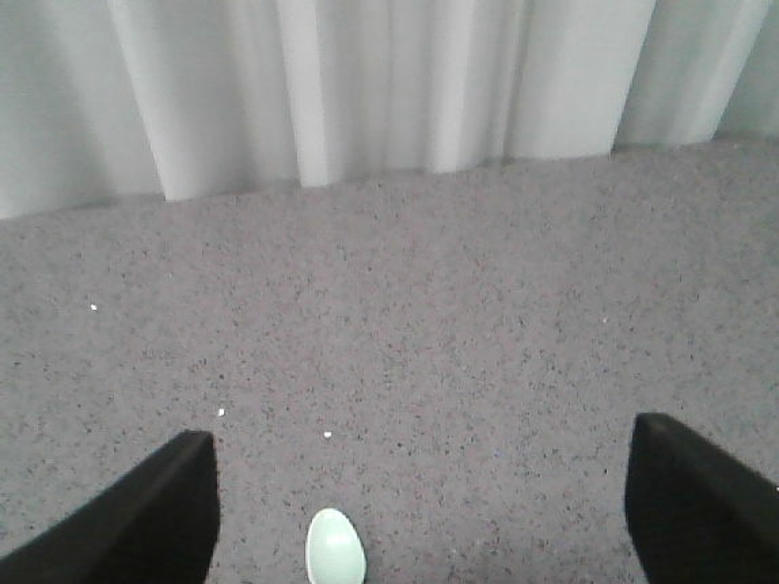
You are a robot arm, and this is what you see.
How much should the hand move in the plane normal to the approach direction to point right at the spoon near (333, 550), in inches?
Shift 1.9 in to the left and 8.3 in down.
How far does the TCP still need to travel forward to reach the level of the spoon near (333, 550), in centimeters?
Around 21.3 cm to go.
